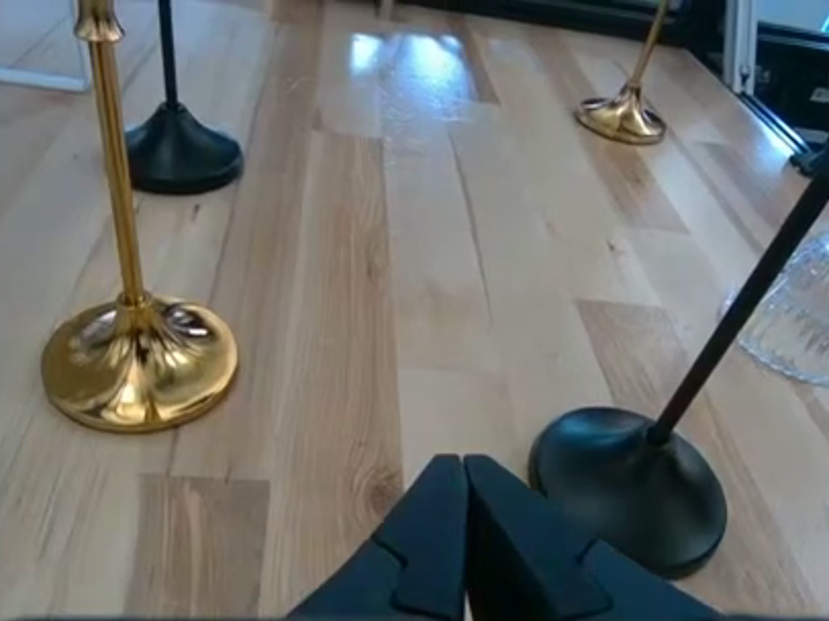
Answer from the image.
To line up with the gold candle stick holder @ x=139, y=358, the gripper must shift left.
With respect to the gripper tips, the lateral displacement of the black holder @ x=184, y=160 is 12.4 centimeters to the left.
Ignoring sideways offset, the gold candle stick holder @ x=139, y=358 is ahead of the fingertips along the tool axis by 12.0 centimeters.
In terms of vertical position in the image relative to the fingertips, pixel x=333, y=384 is further up.
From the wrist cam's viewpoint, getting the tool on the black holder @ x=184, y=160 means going up.
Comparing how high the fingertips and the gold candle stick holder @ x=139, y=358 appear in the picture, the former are lower.
